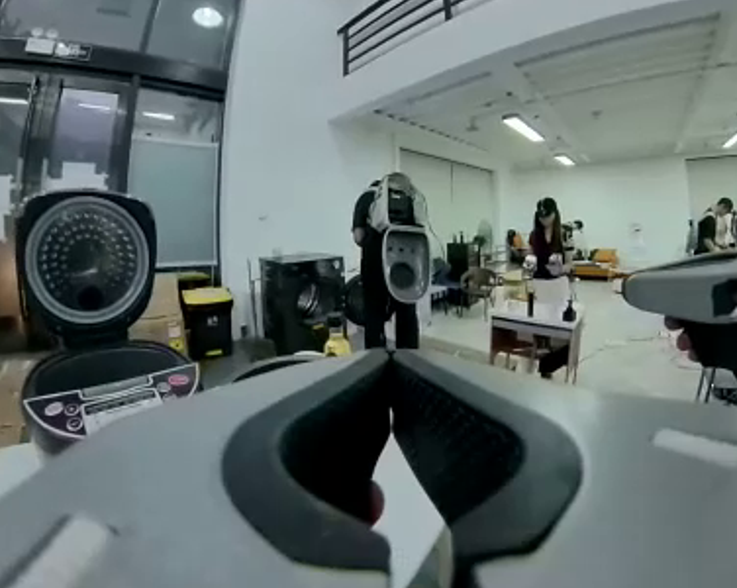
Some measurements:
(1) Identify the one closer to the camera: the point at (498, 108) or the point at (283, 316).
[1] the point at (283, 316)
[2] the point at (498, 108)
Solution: 1
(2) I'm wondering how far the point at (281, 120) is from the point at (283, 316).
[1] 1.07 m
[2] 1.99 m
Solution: 2
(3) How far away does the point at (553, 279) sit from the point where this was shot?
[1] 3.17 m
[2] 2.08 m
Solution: 2
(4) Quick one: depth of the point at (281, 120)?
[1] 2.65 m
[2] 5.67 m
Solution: 1
